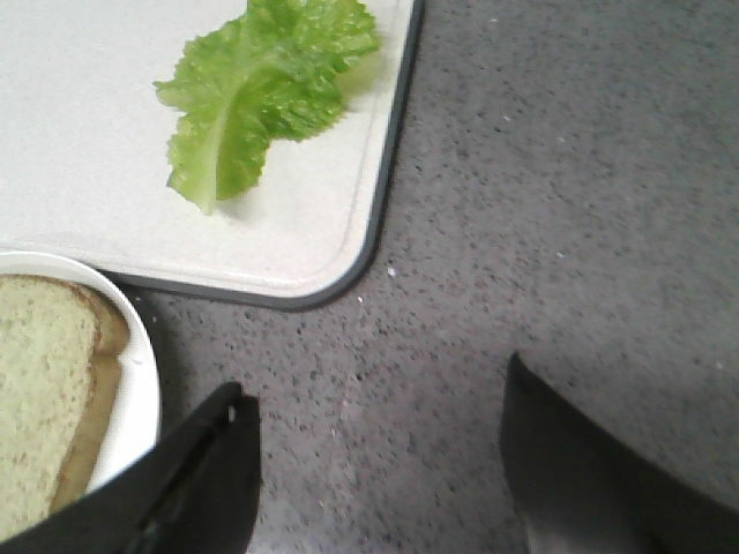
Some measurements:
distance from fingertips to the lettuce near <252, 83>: 25.3 cm
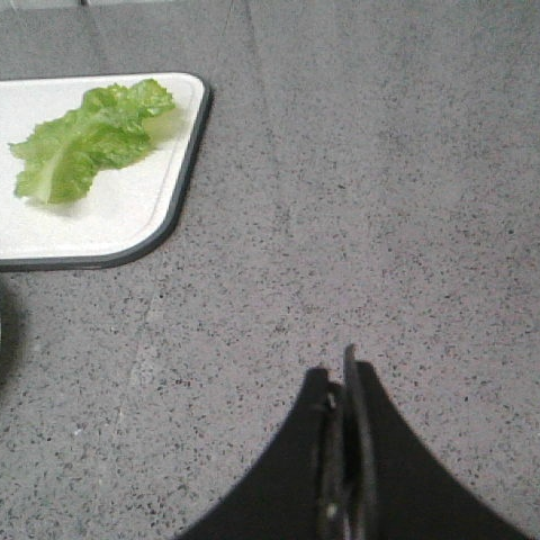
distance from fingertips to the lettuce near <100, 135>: 39.5 cm
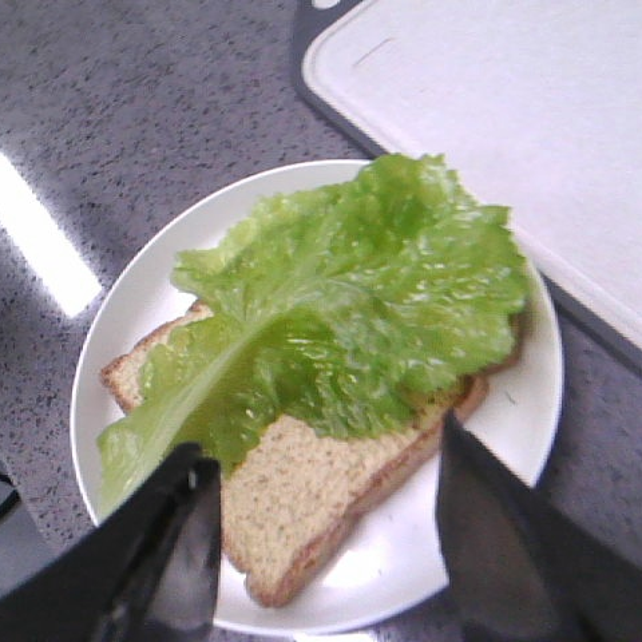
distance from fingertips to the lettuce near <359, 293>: 11.1 cm
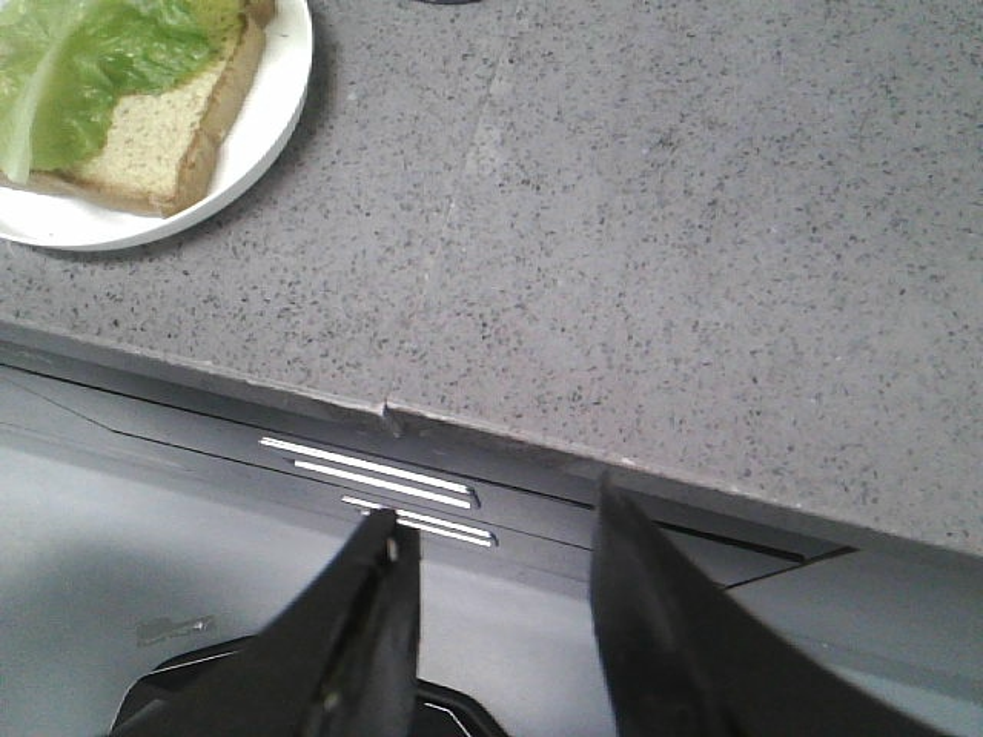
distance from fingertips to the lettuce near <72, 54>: 31.5 cm
